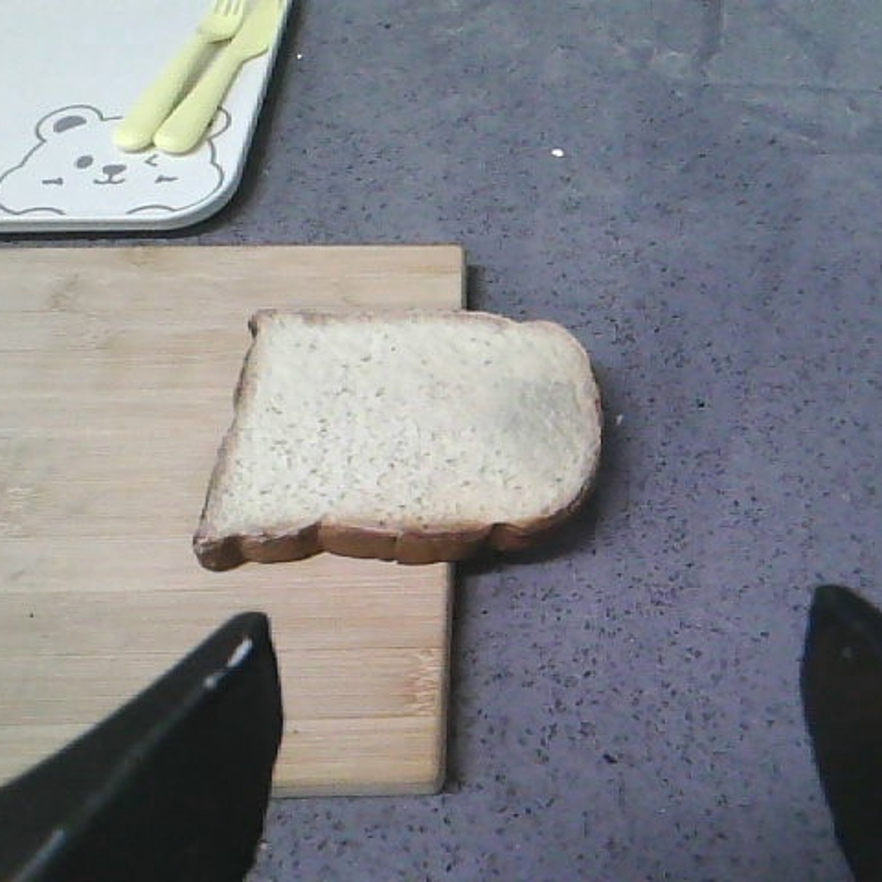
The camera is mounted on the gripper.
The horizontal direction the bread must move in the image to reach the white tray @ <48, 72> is left.
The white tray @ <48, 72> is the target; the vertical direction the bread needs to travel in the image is up.
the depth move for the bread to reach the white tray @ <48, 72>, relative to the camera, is farther
